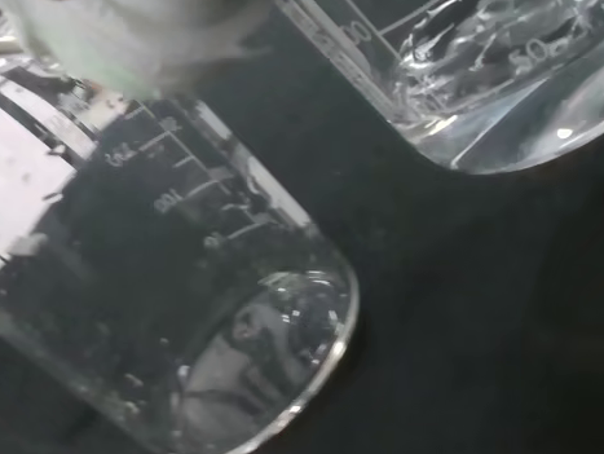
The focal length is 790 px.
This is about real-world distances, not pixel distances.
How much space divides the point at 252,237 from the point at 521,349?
61 millimetres

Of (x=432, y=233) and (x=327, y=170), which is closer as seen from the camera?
(x=432, y=233)

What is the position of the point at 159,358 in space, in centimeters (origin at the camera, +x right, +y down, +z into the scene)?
(-2.9, 2.7, 16.5)

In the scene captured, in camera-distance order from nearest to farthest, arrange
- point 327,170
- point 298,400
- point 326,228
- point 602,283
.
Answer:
point 602,283, point 298,400, point 326,228, point 327,170

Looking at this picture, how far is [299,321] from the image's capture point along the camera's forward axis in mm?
174

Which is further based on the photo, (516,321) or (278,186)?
(278,186)

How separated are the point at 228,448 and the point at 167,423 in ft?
0.05

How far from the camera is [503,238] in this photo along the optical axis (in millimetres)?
167

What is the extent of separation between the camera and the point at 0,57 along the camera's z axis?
0.453 feet

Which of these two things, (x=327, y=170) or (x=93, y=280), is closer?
(x=93, y=280)

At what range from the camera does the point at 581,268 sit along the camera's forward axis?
0.14 metres

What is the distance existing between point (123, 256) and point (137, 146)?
22 mm

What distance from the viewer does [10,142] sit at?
0.14m

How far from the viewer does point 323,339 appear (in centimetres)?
17.4

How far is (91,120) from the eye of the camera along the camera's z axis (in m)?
0.15

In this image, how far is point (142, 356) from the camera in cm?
16.3

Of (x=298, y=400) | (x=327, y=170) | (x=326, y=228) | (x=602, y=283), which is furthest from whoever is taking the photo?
(x=327, y=170)

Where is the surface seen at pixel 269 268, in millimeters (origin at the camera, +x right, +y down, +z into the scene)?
(-7, 9, 173)

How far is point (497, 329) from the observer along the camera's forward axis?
0.487ft

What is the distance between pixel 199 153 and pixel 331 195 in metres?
0.08

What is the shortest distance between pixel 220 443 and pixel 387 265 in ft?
0.18

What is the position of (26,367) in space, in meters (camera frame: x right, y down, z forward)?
(-0.101, 0.052, 0.300)

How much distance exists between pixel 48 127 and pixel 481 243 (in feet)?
0.30
